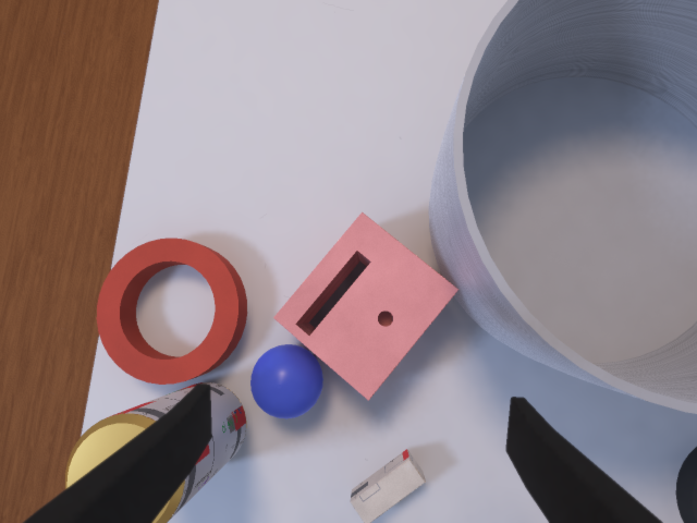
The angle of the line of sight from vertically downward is 8 degrees.
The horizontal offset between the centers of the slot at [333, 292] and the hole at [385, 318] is 1.5 in.
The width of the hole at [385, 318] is 0.4 in.
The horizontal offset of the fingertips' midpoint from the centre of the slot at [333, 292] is 2.1 in.
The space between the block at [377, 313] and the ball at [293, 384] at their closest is 0.3 in.
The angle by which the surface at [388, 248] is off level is 0 degrees.
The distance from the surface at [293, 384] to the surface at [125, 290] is 6.2 in.
